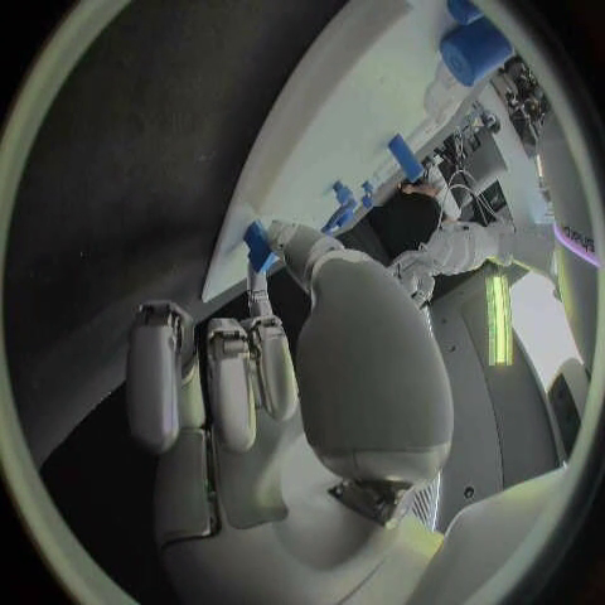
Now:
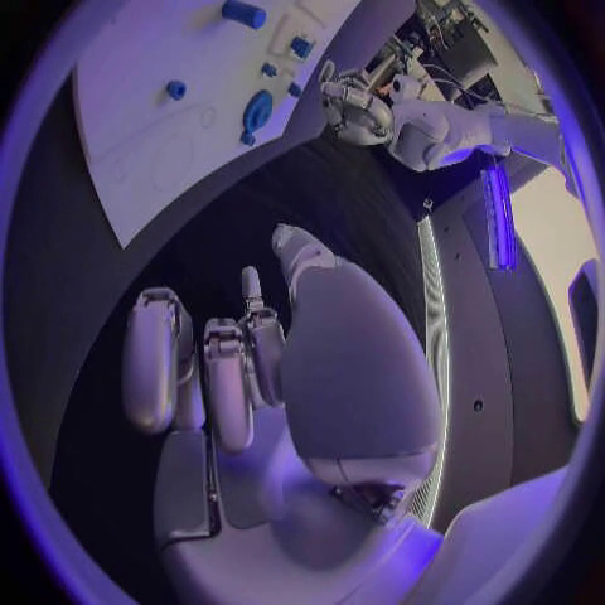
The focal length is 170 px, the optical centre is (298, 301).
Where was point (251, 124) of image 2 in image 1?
[335, 224]
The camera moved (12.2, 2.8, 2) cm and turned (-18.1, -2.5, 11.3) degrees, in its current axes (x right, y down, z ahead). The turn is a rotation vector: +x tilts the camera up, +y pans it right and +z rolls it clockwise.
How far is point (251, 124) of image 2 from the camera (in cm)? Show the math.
Same point in image 1: (335, 224)
Lens distortion: too large to triangulate
Estimated depth ≈ 21.3 cm
